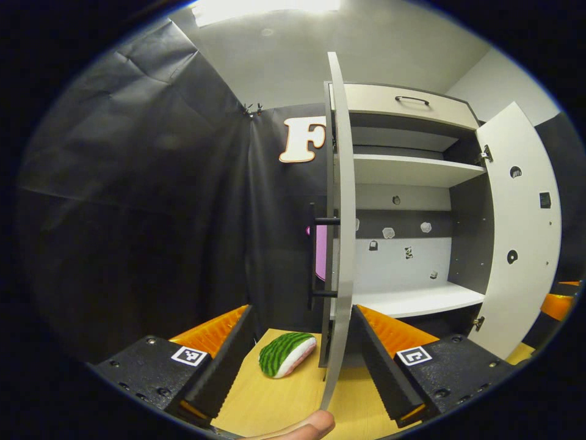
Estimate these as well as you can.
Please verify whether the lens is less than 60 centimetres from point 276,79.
No.
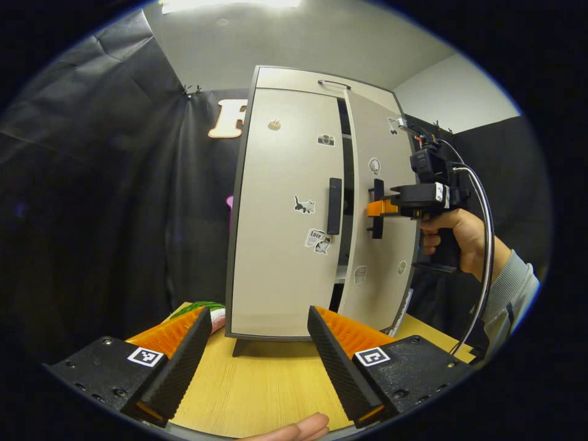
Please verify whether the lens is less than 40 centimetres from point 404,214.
Yes.
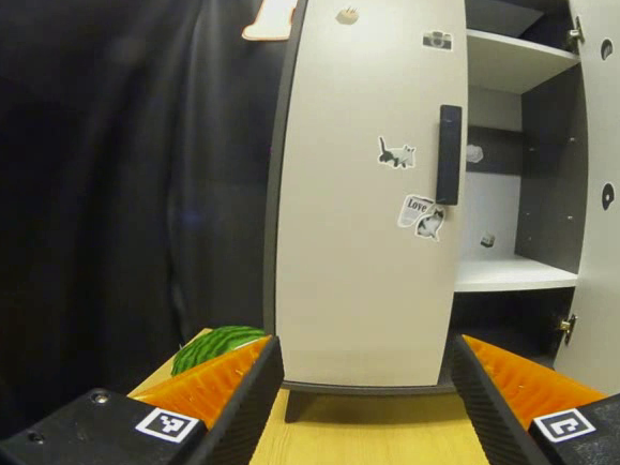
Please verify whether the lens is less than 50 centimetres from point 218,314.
No.
